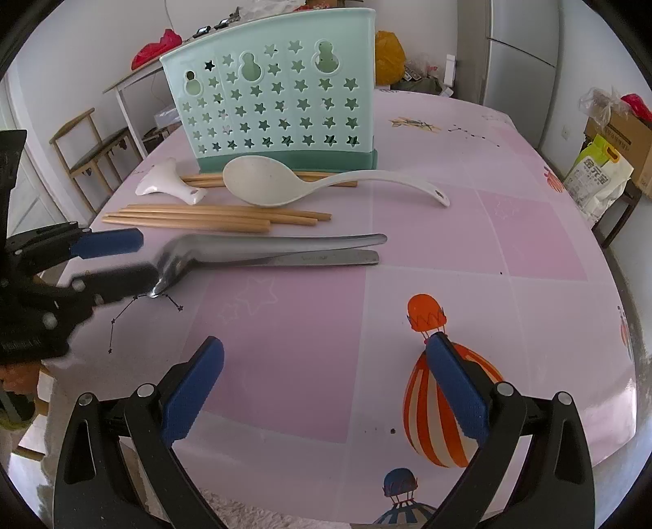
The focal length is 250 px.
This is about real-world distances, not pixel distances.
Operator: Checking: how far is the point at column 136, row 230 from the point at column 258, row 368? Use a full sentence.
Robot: The point at column 136, row 230 and the point at column 258, row 368 are 13.7 centimetres apart.
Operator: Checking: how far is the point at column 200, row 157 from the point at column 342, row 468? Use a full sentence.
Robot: The point at column 200, row 157 and the point at column 342, row 468 are 27.8 centimetres apart.
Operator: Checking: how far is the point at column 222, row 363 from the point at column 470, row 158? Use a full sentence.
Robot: The point at column 222, row 363 and the point at column 470, row 158 are 29.6 centimetres apart.
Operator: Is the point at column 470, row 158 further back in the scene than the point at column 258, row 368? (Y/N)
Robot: Y
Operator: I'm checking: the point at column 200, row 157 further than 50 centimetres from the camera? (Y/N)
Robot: N
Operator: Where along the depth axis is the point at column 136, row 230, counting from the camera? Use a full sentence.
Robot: Along the camera's viewing axis, the point at column 136, row 230 is 14.9 centimetres out.
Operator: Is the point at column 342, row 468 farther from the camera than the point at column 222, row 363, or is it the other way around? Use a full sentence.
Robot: Of the pair the point at column 342, row 468 and the point at column 222, row 363, the one farther out is the point at column 222, row 363.
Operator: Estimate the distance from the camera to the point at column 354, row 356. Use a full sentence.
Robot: The range from the camera to the point at column 354, row 356 is 11.6 centimetres.
